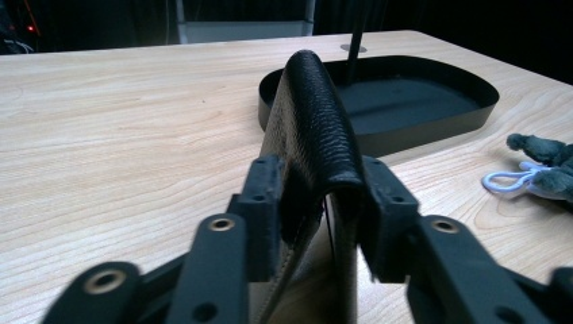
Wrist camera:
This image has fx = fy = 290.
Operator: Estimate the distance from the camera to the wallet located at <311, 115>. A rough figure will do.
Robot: 0.10 m
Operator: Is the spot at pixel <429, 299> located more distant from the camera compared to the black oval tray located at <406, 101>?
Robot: no
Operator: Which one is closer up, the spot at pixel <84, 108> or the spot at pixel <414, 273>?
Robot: the spot at pixel <414, 273>
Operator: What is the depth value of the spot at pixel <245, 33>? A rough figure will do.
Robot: 1.63 m
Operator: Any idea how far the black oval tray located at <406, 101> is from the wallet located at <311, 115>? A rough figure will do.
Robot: 0.31 m
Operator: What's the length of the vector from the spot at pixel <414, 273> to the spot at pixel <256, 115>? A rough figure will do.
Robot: 0.26 m
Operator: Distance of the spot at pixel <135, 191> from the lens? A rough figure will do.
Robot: 0.21 m
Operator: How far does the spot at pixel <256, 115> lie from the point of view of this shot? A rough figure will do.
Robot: 0.31 m
